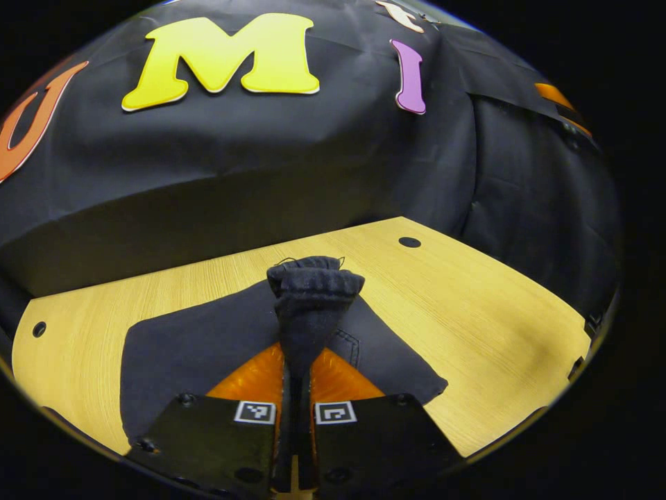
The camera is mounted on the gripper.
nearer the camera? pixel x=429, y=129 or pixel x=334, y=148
pixel x=334, y=148
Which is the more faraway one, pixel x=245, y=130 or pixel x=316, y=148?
pixel x=316, y=148
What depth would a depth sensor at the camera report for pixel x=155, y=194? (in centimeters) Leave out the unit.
25
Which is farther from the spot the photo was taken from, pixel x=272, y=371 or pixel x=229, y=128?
pixel x=229, y=128
